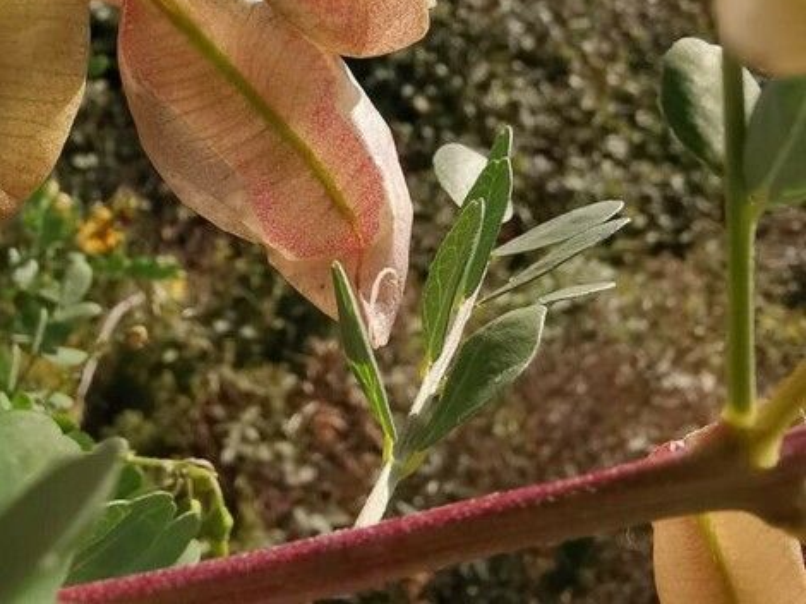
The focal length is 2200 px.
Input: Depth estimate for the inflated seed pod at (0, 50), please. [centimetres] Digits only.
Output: 28.2
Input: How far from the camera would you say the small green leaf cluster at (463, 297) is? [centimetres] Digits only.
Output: 30.0
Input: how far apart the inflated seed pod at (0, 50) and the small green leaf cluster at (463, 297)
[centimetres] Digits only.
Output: 7.2
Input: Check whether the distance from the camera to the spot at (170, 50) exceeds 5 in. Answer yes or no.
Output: Yes.
